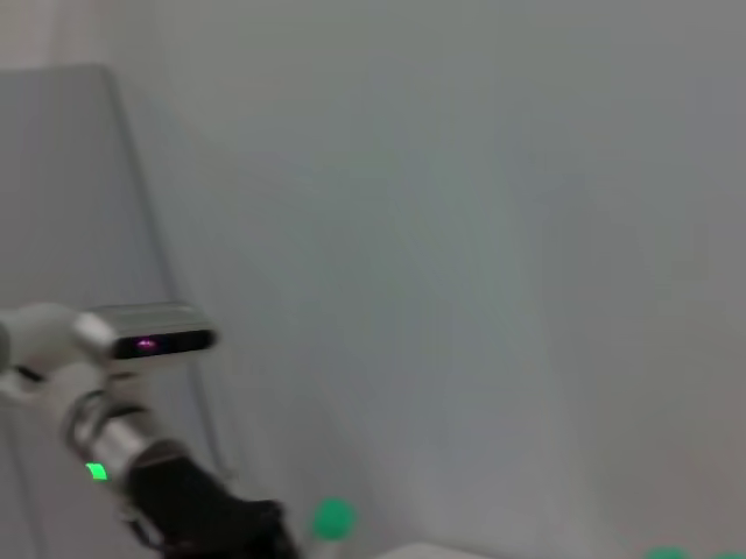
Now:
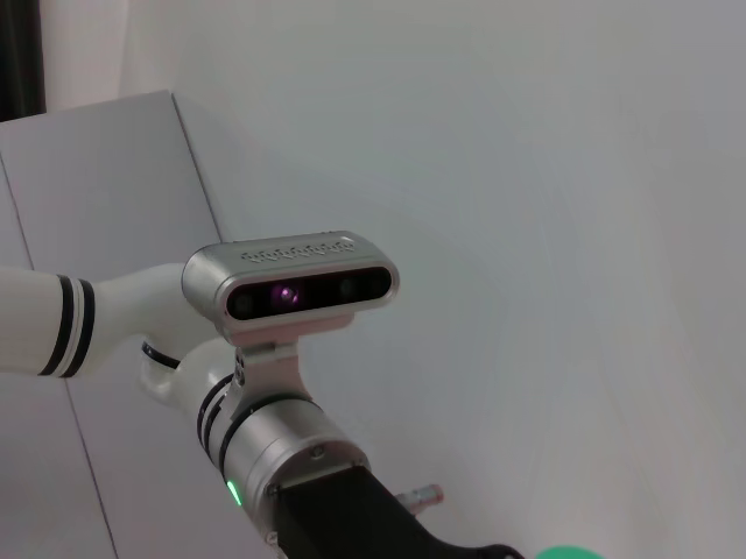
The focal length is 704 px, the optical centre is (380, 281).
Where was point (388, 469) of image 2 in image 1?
[292, 443]
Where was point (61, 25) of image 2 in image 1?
out of view
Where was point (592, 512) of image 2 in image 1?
[461, 485]
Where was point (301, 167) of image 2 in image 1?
[233, 160]
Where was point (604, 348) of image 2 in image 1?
[480, 349]
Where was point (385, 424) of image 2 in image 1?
[292, 402]
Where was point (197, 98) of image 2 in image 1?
[135, 78]
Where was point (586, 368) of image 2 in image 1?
[466, 365]
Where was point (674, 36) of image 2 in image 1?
[550, 106]
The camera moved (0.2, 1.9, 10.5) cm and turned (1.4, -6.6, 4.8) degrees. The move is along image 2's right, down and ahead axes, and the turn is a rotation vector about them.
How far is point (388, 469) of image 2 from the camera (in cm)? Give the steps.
Match in image 1: (292, 443)
Lens distortion: small
With the camera's turn undone = (292, 443) rotated by (-1.4, 6.6, -4.8) degrees = (388, 463)
Parallax in y = 463 - 469 = -6 px, too small to triangulate
Estimated depth ≈ 101.0 cm
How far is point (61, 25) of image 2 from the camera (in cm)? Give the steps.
Match in image 1: out of view, so can't triangulate
Estimated depth ≈ 210.4 cm
